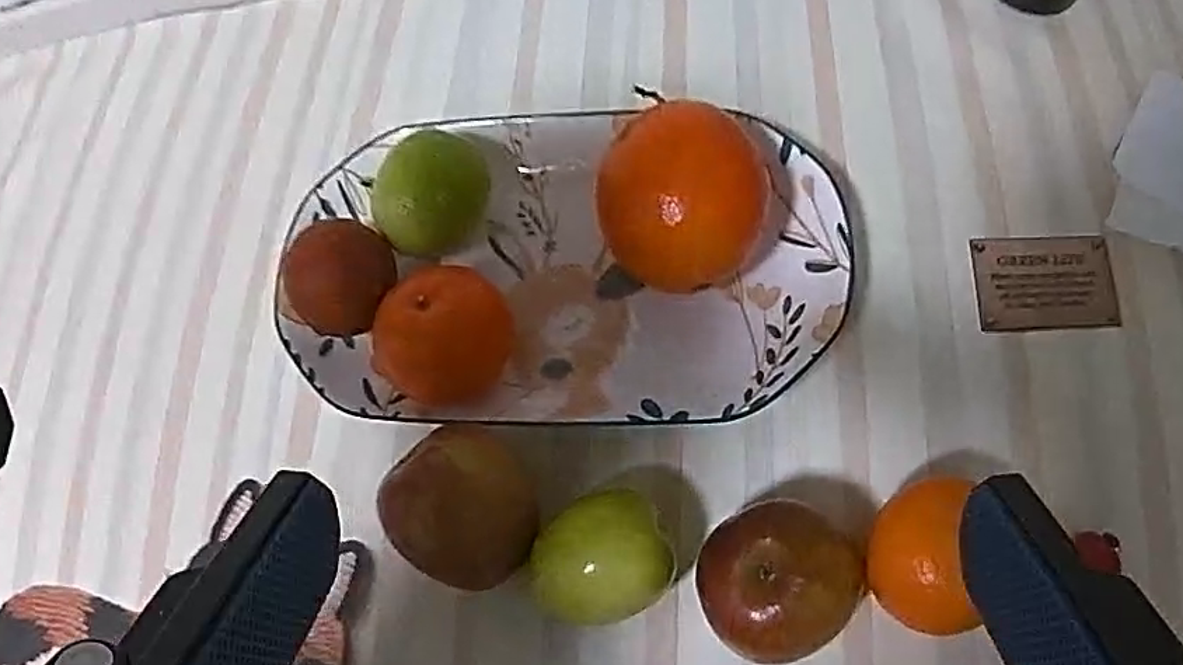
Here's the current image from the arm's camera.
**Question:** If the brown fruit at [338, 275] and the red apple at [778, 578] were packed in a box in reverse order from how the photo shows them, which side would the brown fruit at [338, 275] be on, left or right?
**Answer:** Right

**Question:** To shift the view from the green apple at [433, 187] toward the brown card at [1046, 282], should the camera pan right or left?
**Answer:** Right

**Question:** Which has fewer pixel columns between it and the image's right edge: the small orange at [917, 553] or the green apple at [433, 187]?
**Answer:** The small orange

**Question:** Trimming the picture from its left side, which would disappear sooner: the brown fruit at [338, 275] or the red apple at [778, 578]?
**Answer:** The brown fruit

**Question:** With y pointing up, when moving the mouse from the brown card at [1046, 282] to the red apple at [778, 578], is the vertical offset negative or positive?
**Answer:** Negative

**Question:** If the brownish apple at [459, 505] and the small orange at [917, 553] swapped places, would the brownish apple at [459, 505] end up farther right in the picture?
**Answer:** Yes

